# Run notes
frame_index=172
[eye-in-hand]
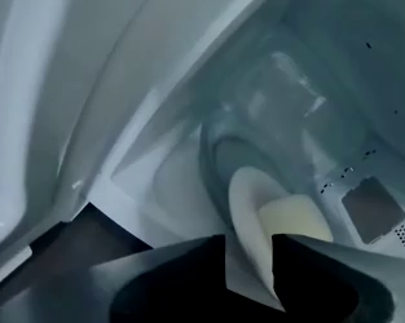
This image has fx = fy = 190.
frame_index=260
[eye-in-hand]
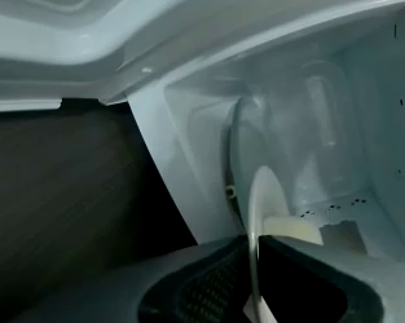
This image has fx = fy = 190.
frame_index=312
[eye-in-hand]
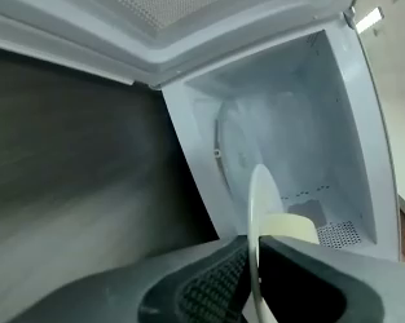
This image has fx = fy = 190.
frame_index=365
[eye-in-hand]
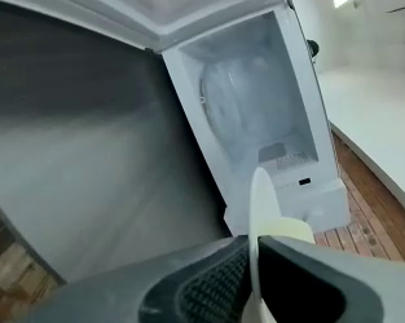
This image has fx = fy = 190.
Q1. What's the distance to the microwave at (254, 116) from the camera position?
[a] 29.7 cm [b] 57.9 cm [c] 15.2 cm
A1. [b] 57.9 cm

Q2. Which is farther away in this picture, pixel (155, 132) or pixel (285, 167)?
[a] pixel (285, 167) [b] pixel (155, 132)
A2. [a] pixel (285, 167)

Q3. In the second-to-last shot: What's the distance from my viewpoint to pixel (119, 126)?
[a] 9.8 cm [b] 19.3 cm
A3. [b] 19.3 cm

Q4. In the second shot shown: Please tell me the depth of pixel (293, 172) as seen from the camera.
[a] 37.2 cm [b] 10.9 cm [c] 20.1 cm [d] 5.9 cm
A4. [a] 37.2 cm

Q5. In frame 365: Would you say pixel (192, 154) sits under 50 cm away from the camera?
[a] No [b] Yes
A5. [b] Yes

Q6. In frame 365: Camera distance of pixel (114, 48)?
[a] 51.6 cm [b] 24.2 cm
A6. [b] 24.2 cm

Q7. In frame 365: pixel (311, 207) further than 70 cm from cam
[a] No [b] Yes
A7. [a] No

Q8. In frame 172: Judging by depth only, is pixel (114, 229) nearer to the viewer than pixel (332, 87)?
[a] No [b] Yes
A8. [b] Yes

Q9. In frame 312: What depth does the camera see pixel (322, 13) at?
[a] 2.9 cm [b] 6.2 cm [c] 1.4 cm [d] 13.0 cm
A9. [d] 13.0 cm

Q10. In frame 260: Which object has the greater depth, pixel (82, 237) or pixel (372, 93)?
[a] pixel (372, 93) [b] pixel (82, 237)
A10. [a] pixel (372, 93)

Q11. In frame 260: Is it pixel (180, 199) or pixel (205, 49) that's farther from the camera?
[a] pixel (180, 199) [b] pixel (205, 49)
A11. [a] pixel (180, 199)

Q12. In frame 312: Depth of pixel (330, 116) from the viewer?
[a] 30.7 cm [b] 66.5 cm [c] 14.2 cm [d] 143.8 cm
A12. [a] 30.7 cm

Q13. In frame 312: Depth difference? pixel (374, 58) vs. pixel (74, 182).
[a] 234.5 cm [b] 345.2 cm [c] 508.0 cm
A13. [a] 234.5 cm

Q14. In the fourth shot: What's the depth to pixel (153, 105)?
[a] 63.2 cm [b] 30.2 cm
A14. [b] 30.2 cm

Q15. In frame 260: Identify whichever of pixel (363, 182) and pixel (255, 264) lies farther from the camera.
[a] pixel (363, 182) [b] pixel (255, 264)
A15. [a] pixel (363, 182)

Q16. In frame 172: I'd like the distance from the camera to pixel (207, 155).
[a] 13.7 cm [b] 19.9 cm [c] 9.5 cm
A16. [b] 19.9 cm

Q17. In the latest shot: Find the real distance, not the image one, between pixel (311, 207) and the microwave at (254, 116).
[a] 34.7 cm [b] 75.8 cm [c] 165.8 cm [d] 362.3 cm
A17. [a] 34.7 cm

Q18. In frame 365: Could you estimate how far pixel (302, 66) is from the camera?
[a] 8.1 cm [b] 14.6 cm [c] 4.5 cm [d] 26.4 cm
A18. [d] 26.4 cm

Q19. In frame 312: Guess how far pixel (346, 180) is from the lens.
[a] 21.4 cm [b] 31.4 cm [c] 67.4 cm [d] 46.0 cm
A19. [b] 31.4 cm

